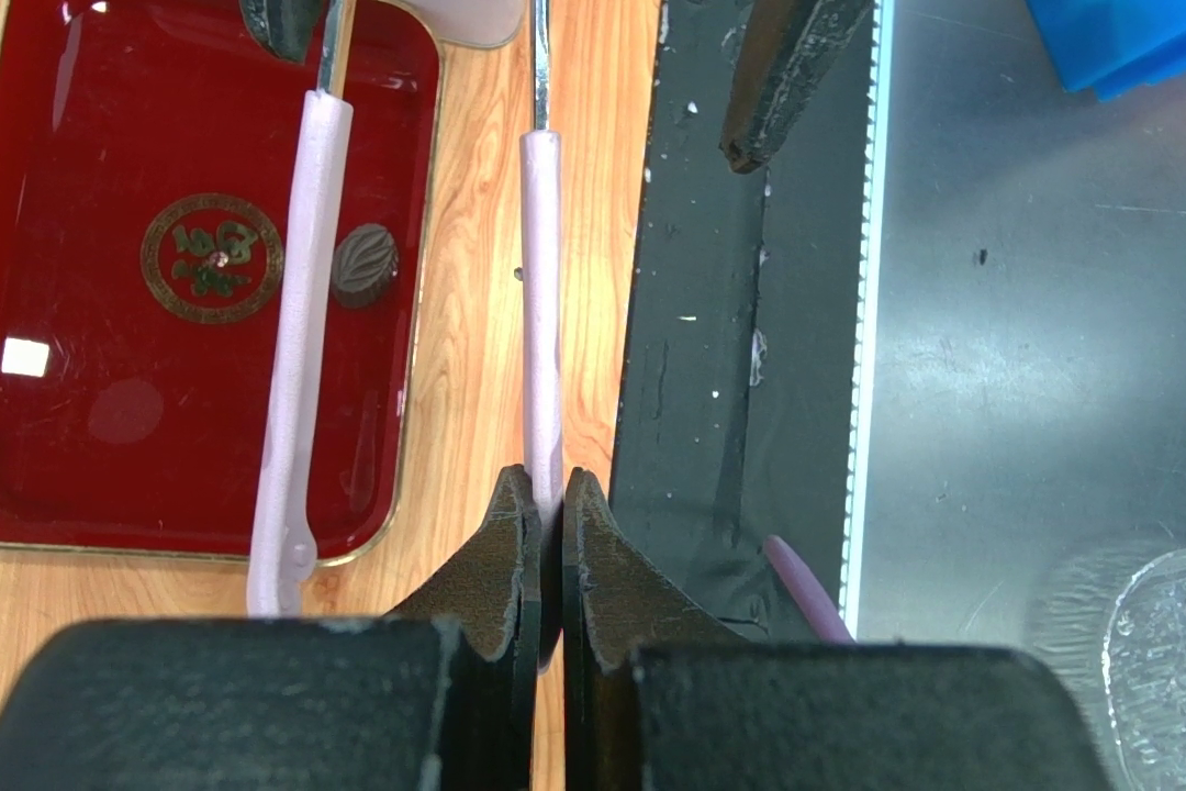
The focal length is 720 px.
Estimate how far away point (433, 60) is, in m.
0.309
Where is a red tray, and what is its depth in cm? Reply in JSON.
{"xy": [97, 393], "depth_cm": 27.9}
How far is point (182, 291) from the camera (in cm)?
29.0
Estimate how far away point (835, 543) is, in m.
0.340
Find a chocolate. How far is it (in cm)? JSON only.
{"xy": [366, 254], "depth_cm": 29.3}
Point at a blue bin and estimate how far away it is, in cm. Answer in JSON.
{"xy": [1122, 42], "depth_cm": 36.4}
